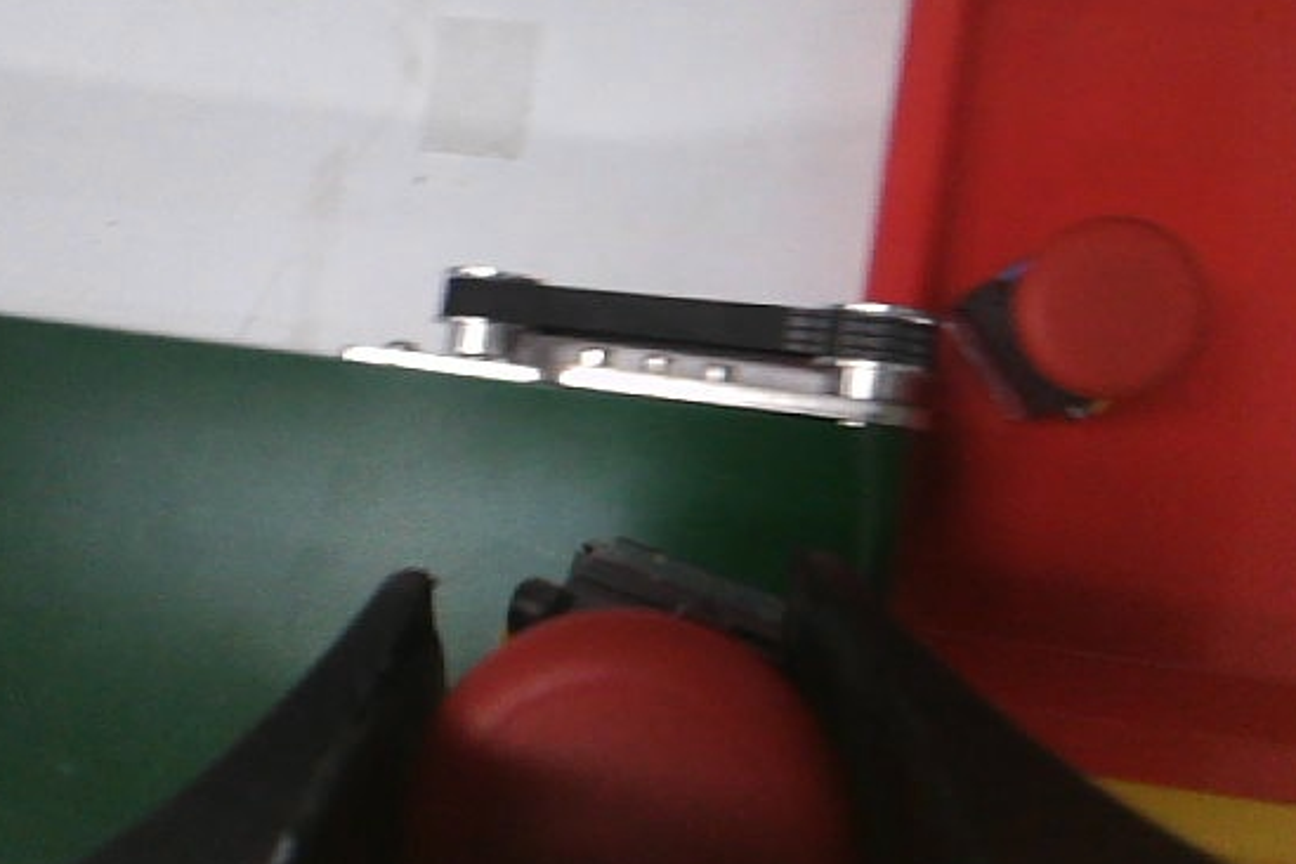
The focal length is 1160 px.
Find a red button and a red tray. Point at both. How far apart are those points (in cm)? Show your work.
Red button: pixel (1108, 308), depth ≈ 23.8 cm
Red tray: pixel (1139, 24), depth ≈ 32.2 cm
Offset in the image plane ≈ 9.1 cm
Depth offset = 32.2 − 23.8 = 8.4 cm
Straight-line distance = √(offset in the image plane² + depth offset²) = √(9.1² + 8.4²) = 12.4 cm
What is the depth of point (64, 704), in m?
0.258
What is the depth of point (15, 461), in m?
0.264
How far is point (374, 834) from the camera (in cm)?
8.4
